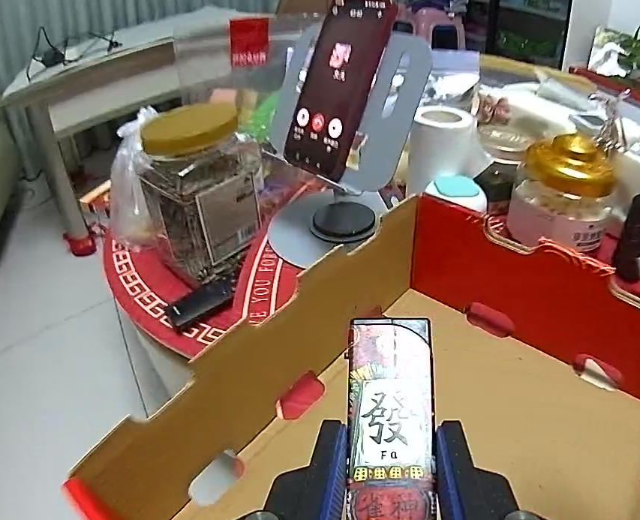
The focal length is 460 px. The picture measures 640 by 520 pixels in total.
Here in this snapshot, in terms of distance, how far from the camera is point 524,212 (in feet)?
1.29

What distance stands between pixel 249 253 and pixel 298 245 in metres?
0.05

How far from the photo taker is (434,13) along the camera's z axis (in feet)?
6.61

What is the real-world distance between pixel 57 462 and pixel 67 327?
38.7 centimetres

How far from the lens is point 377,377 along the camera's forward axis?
12.2cm

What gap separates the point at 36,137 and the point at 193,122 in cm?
89.1

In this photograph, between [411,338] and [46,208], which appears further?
[46,208]

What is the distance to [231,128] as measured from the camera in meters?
0.45

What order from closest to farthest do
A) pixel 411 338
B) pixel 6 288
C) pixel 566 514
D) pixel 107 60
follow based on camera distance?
1. pixel 411 338
2. pixel 566 514
3. pixel 107 60
4. pixel 6 288

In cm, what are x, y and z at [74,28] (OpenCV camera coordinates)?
(-108.9, -102.1, 161.6)

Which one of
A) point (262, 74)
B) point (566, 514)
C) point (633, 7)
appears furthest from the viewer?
point (633, 7)

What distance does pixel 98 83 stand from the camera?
41.30 inches

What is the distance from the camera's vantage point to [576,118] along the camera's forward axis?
419 millimetres

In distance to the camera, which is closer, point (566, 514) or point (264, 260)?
point (566, 514)

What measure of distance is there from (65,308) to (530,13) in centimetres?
221.2

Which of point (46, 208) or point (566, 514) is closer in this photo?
point (566, 514)

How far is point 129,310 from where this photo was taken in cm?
50.9

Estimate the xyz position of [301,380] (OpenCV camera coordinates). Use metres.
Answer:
(-0.013, 0.078, 0.294)

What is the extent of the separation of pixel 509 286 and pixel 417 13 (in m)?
2.16

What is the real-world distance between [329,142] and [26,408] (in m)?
0.90

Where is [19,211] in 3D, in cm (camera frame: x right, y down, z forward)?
(-121.9, -23.1, 157.4)

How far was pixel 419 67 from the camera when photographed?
1.050 ft

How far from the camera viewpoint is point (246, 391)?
0.813 feet
